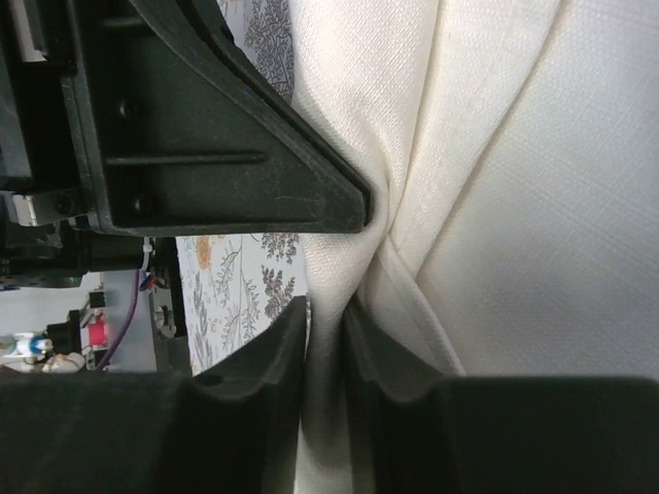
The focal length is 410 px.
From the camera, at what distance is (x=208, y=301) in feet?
0.949

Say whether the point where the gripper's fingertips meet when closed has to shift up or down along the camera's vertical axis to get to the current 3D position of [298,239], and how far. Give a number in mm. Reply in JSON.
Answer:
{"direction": "up", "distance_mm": 25}

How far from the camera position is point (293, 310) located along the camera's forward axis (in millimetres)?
122

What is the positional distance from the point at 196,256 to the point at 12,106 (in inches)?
7.94

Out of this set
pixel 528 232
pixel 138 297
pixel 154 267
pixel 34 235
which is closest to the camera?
pixel 528 232

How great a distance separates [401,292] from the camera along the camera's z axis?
0.417 ft

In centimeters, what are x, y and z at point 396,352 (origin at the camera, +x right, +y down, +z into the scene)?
(1.5, 2.3, 9.0)

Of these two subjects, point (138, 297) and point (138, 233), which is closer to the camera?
point (138, 233)

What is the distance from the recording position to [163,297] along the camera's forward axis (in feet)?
1.235

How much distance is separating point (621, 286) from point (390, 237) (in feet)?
0.204

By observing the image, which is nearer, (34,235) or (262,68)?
(262,68)

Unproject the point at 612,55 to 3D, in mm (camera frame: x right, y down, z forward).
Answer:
(59, -41, 83)

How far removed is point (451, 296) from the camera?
11.9cm

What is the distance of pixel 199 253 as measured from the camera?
0.300m

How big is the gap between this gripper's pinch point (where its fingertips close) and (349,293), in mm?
21

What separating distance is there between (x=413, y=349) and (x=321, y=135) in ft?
0.240

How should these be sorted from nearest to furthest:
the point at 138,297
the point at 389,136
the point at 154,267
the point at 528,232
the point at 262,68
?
the point at 528,232, the point at 389,136, the point at 262,68, the point at 154,267, the point at 138,297

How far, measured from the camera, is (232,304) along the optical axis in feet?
0.834

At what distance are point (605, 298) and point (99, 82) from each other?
142 mm

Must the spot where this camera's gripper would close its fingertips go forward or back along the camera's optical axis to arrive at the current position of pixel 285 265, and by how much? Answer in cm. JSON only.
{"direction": "forward", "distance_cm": 4.8}

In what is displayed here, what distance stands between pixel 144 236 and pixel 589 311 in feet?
0.411

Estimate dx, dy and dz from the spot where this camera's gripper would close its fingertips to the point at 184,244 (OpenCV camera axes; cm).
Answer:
(-11.7, -2.5, 18.1)

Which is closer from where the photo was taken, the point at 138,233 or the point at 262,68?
the point at 138,233

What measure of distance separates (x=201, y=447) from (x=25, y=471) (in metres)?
0.013

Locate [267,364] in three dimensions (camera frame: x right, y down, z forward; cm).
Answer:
(-1.3, 2.3, 8.2)

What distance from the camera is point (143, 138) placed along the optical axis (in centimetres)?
12.7

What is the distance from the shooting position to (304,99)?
128 mm
